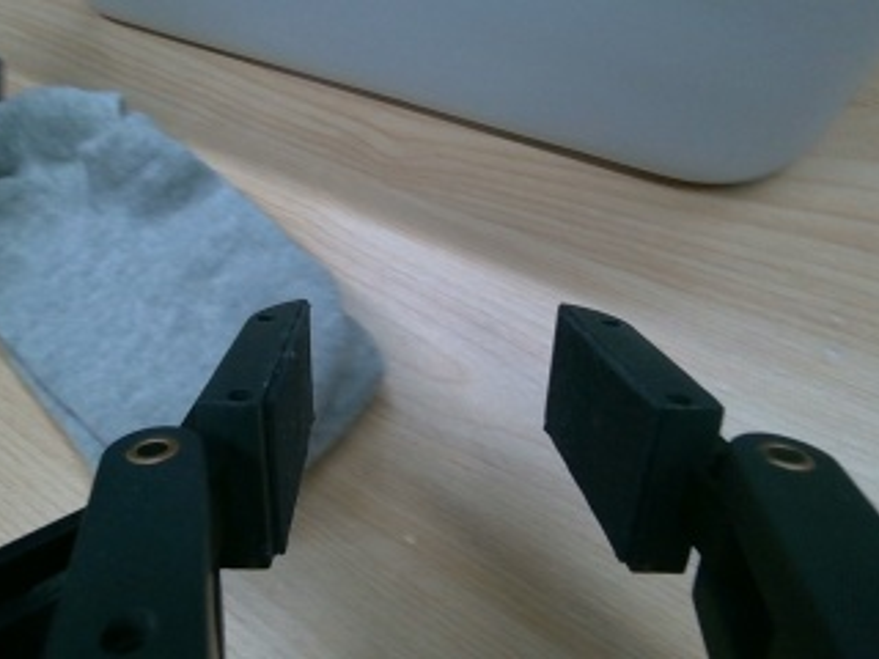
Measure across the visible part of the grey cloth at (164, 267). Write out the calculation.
Physical size ≈ 8.2 cm
Edge pixels: (42, 403), (234, 191)
Size in pixels = √((234 − 42)² + (403 − 191)²) = 286 px
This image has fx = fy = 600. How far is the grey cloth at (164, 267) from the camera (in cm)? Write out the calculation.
Depth = focal length × physical size ÷ size in pixels = 600 × 8.2 ÷ 286 = 17.2 cm
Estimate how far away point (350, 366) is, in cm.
15.1
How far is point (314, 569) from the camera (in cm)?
13.4
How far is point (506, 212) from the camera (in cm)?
17.4
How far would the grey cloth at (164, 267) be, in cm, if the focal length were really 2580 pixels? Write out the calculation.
Depth = focal length × physical size ÷ size in pixels = 2580 × 8.2 ÷ 286 = 74.0 cm
